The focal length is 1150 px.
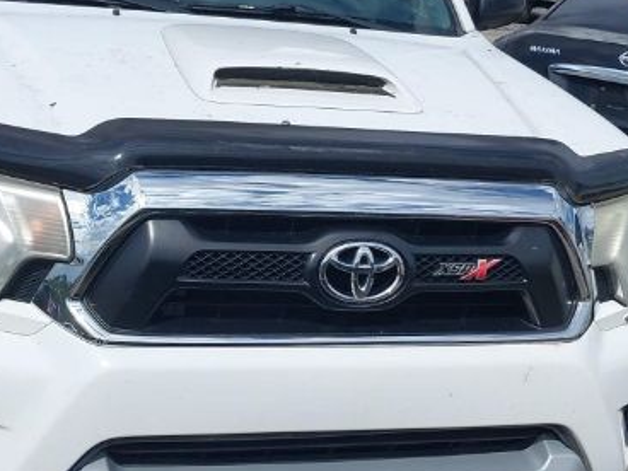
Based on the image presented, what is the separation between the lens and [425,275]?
7.76 feet

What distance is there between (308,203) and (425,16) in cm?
173

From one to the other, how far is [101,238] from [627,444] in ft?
4.54

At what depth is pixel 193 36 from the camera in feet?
9.78

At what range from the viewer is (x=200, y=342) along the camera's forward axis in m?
2.21

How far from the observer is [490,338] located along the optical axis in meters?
2.43

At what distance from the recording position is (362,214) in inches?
90.2

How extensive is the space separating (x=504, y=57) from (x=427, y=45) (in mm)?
316

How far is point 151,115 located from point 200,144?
236 mm

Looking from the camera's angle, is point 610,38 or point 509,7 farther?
point 610,38

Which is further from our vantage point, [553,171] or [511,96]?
[511,96]

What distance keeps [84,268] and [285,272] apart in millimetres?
394

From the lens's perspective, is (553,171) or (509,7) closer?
(553,171)

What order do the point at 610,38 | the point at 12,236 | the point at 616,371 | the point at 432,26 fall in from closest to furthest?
the point at 12,236, the point at 616,371, the point at 432,26, the point at 610,38

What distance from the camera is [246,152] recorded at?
2.22 meters

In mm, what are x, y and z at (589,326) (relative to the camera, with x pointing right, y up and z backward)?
(601, -199, -2538)

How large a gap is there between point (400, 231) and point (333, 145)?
8.8 inches

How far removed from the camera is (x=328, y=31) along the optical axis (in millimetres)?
3404

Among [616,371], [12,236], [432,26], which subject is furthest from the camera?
[432,26]

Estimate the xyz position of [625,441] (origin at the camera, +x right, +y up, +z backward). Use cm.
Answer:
(73, -48, -274)

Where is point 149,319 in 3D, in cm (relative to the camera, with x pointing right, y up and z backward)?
(-32, -16, -220)

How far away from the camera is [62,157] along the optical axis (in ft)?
7.10

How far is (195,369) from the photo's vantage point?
218 centimetres
